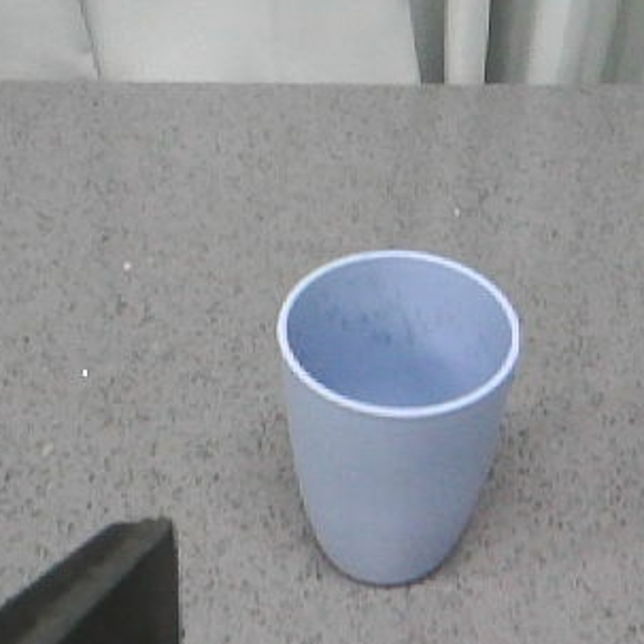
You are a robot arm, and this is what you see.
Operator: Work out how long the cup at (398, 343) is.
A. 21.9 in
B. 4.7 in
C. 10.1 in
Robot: B
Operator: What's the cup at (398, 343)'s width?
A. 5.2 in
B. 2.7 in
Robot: B
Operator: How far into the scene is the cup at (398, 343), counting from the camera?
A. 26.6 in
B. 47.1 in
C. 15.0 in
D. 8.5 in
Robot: C
